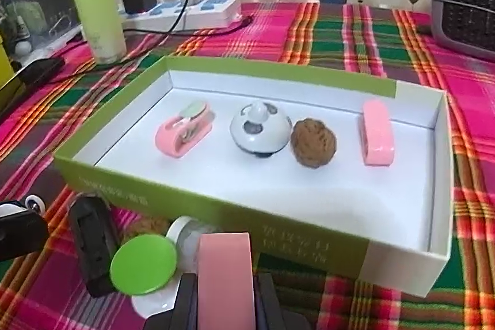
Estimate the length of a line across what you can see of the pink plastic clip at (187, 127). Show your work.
Real size: about 4.8 cm
Edges: (160, 150), (209, 109)
Size in pixels = sqrt((209 - 160)^2 + (150 - 109)^2) = 64 px
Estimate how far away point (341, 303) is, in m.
0.159
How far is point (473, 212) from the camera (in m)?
0.176
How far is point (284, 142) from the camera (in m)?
0.239
